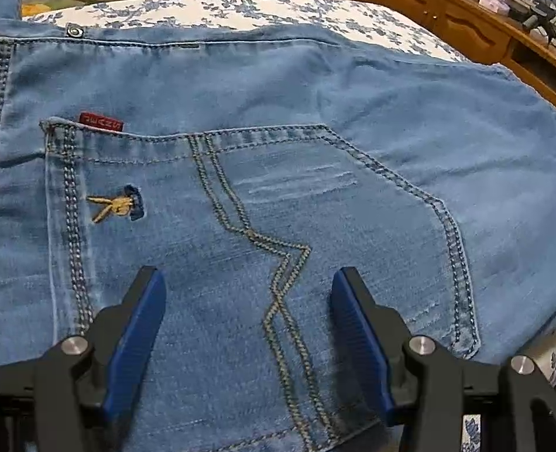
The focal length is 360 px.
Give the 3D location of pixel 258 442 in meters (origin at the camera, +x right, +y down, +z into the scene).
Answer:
(-0.004, 0.063, 0.090)

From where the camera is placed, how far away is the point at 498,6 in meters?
1.047

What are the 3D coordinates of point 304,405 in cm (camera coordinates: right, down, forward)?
(0.9, 5.5, 10.1)

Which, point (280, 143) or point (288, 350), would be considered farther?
point (280, 143)

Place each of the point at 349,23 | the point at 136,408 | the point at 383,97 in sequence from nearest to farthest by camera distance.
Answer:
the point at 136,408, the point at 383,97, the point at 349,23

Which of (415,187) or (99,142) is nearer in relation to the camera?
(99,142)

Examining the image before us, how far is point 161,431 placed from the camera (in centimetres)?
8.3

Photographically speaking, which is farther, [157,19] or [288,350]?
[157,19]

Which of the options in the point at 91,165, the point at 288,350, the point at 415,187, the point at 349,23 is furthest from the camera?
the point at 349,23

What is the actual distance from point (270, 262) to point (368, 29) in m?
0.371

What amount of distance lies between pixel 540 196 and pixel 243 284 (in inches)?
7.76

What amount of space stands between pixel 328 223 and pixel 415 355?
0.249 ft

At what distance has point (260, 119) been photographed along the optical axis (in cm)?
17.8

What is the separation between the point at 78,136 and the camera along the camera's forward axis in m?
0.134

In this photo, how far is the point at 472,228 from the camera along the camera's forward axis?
0.156m

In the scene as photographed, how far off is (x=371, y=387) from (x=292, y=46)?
211 mm

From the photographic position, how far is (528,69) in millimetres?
993

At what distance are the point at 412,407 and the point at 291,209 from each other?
0.313 feet

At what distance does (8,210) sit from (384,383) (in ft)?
0.456

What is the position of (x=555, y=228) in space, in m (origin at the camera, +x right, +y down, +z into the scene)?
(0.166, 0.008, 0.169)

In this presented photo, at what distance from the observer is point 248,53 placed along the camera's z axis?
202 mm

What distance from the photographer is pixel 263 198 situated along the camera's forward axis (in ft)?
0.485

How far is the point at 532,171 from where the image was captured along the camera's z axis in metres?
0.211
